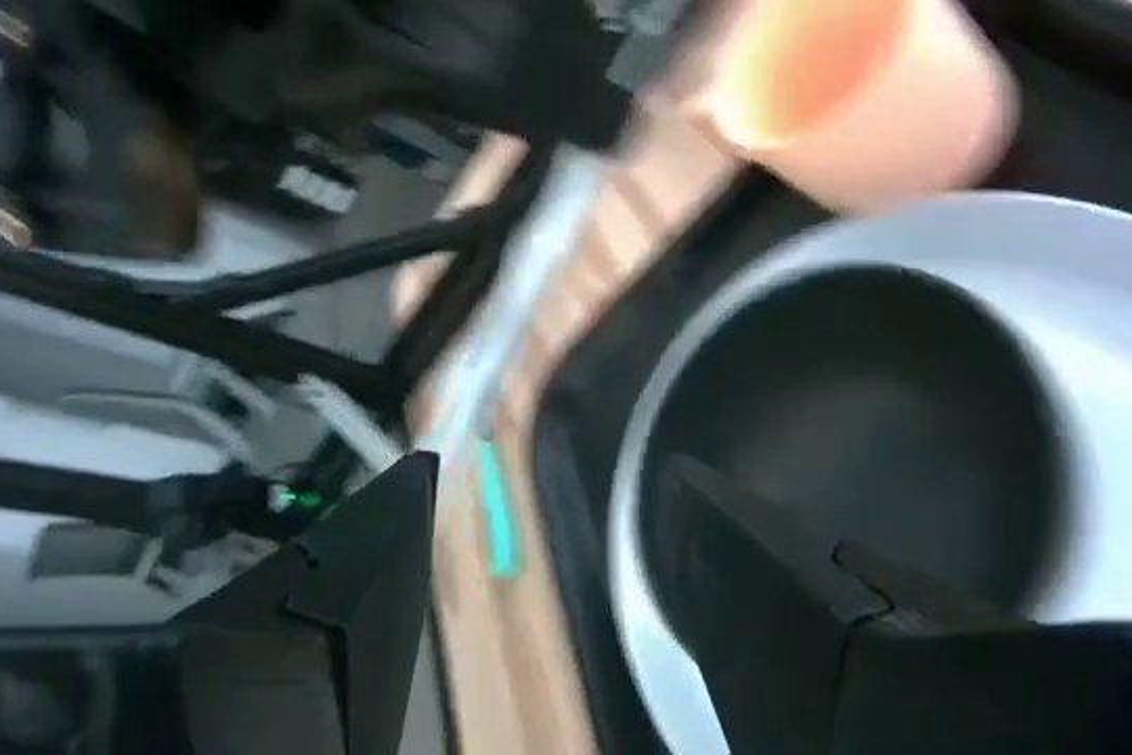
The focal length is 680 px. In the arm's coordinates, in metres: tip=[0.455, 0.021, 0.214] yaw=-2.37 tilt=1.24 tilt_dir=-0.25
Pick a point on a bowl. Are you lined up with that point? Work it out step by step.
Bowl: pixel (858, 454)
Where the gripper would land if lowered straight down: (1112, 643)
Offset right in the image ≈ -0.044 m
Offset up in the image ≈ 0.075 m
Image right, in the arm's axes = (cos(yaw), sin(yaw)) = (cos(-2.37), sin(-2.37)) = (-0.717, -0.697)
Image up, in the arm's axes = (-sin(yaw), cos(yaw)) = (0.697, -0.717)
Move = offset right × image right + offset up × image up = -0.044 × (-0.717, -0.697) + 0.075 × (0.697, -0.717) = (0.084, -0.023) m
Target = tip + move = (0.455, 0.021) + (0.084, -0.023) = (0.539, -0.002) m
Length of the move = √(0.084² + (-0.023)²) = 0.087 m
Lined up (within 0.02 m)? 0.087 ≥ 0.02, so no
